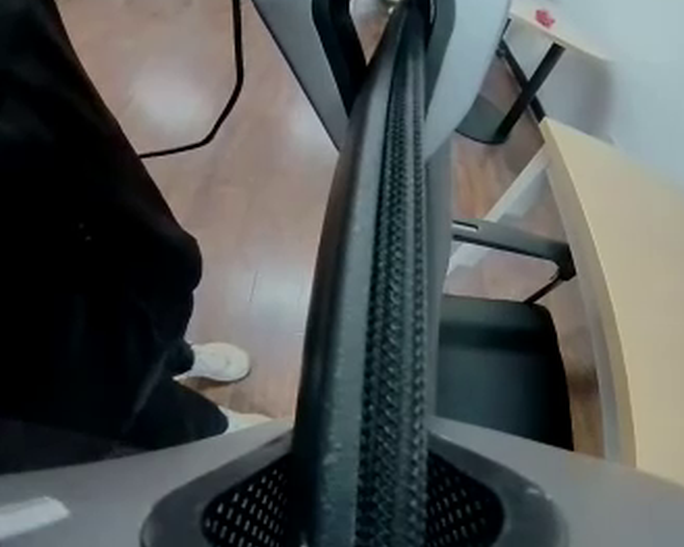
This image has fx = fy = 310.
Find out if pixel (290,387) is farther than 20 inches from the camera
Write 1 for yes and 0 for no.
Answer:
1
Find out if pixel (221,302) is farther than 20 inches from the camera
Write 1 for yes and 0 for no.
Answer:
1
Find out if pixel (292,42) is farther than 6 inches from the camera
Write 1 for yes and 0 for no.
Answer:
0
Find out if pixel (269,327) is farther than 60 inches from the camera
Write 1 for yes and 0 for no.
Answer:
0
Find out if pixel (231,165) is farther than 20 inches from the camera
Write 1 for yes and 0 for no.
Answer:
1
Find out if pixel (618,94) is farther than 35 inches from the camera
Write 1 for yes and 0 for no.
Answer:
1
